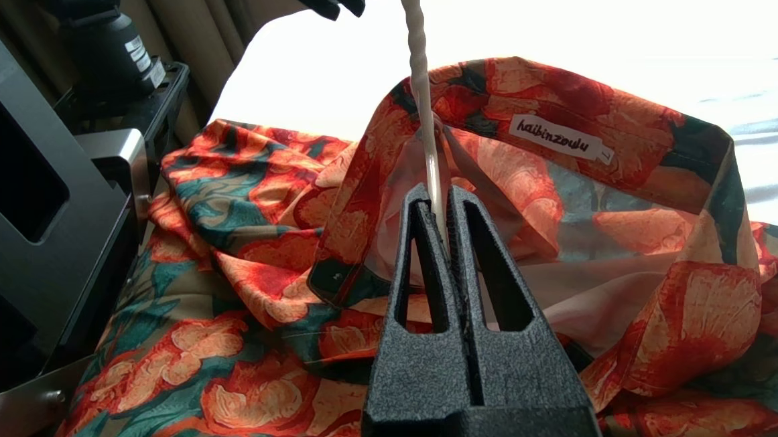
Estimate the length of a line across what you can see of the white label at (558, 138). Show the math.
Actual span ≈ 5.3 cm
Edge pixels: (511, 122), (612, 156)
Span in pixels = √((612 − 511)² + (156 − 122)²) = 107 px
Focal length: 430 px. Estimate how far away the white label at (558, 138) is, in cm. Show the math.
Distance = focal length × actual span ÷ span in pixels = 430 × 5.3 ÷ 107 = 21.3 cm
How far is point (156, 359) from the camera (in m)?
0.27
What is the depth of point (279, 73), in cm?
59.9
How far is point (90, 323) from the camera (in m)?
0.35
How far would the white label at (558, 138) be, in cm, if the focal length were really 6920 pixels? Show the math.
Distance = focal length × actual span ÷ span in pixels = 6920 × 5.3 ÷ 107 = 342.8 cm
